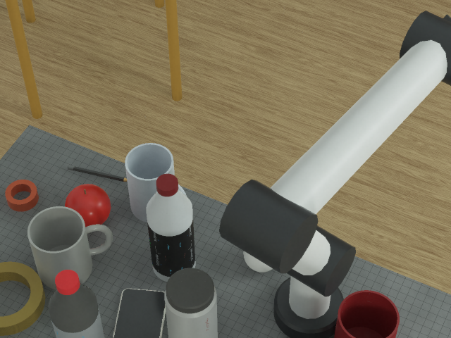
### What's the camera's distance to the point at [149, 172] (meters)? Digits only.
1.59

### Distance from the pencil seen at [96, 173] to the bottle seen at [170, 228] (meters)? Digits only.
0.28

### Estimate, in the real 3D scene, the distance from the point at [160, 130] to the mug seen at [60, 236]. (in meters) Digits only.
1.18

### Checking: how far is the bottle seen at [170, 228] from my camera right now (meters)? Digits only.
1.40

